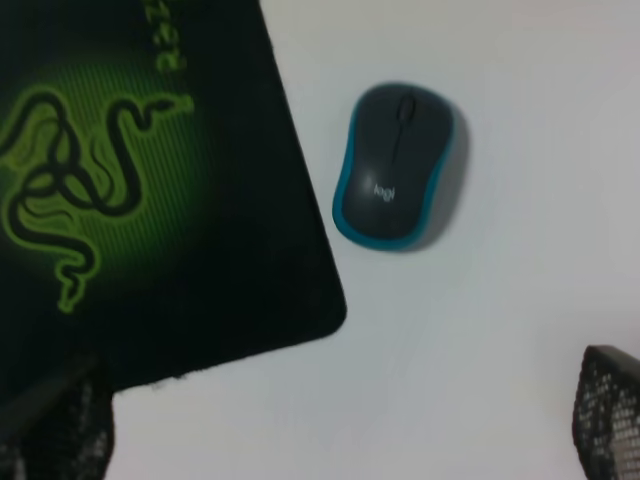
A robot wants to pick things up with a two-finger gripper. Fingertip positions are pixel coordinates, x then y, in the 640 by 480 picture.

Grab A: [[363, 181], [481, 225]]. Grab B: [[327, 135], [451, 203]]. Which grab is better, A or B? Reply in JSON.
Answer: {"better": "B", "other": "finger_hits_object"}

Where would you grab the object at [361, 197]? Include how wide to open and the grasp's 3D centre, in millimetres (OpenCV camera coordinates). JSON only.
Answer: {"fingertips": [[326, 150], [456, 187]], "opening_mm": 76, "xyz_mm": [41, -43, 342]}

